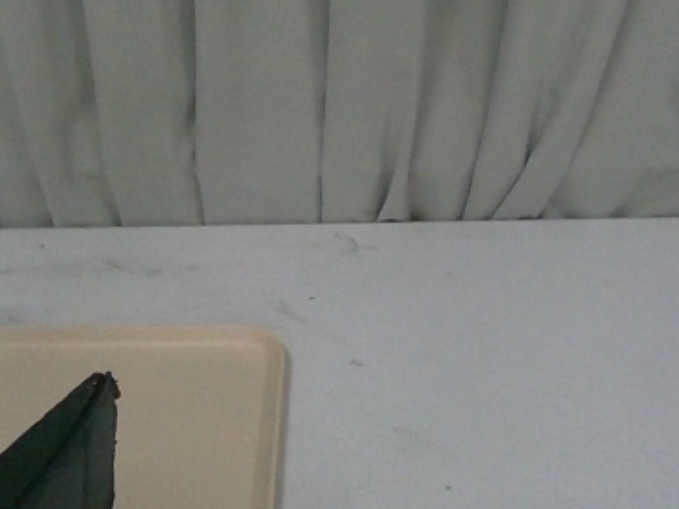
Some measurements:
> What depth would a depth sensor at the camera report for pixel 534,324?
About 20.9 inches
> how far away is pixel 322,182 from the camera in this shot
About 24.0 inches
> how far apart pixel 291,259 and pixel 159,119
About 5.9 inches
> Between pixel 508,266 and pixel 322,182, what's the distance?
About 6.5 inches
